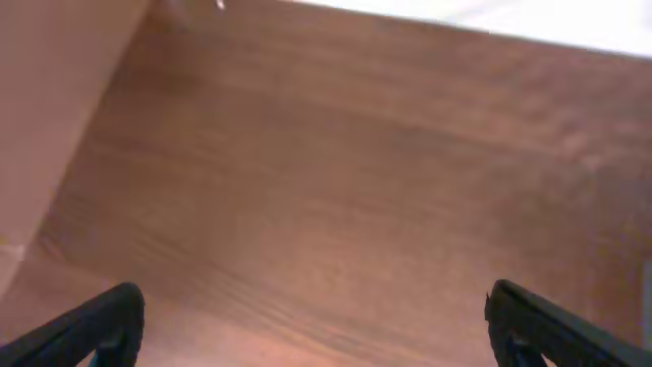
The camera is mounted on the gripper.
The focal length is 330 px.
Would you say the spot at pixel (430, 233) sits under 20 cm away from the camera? No
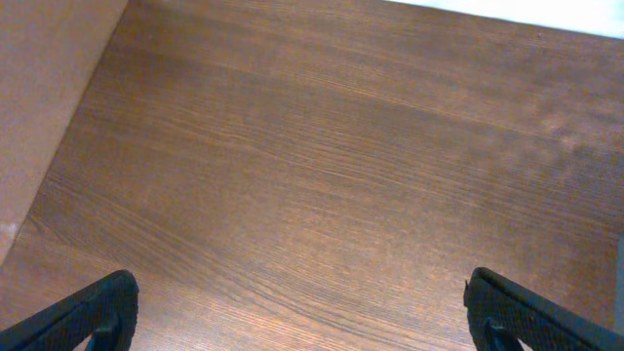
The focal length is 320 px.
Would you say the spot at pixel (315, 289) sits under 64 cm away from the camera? Yes
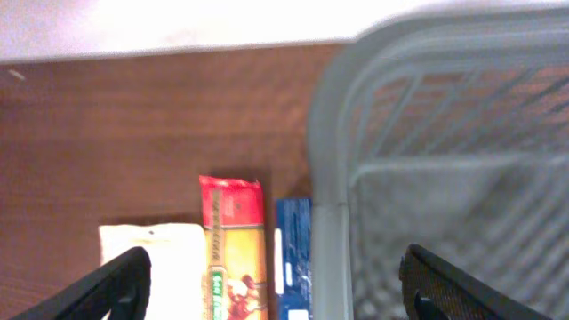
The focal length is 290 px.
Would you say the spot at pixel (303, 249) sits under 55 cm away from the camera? Yes
